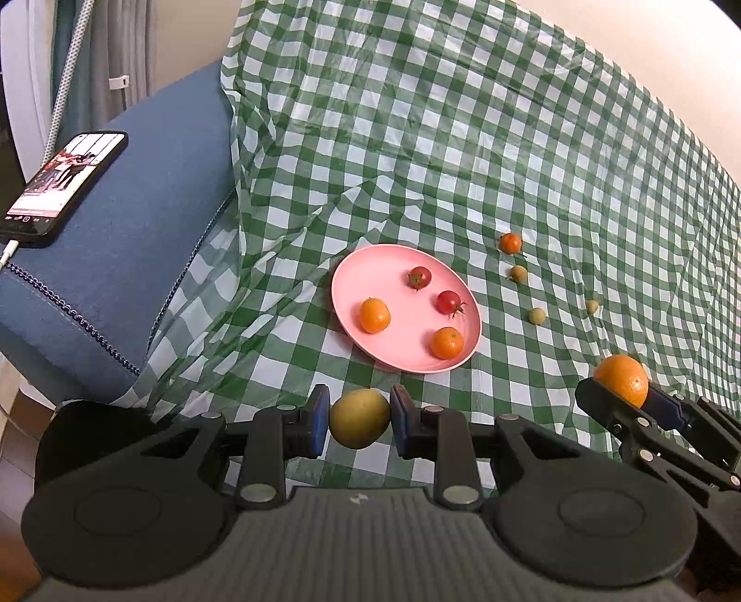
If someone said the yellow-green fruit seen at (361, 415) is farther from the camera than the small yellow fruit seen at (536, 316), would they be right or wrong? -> Wrong
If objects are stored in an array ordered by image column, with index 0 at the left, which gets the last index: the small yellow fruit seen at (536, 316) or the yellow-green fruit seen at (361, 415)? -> The small yellow fruit
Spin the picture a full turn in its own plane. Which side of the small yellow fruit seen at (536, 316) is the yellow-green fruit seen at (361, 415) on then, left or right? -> Left
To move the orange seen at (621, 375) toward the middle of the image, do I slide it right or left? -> Left
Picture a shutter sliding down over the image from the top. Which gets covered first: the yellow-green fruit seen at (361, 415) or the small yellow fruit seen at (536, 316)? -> The small yellow fruit
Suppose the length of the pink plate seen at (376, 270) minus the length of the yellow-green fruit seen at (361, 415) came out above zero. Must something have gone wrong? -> No
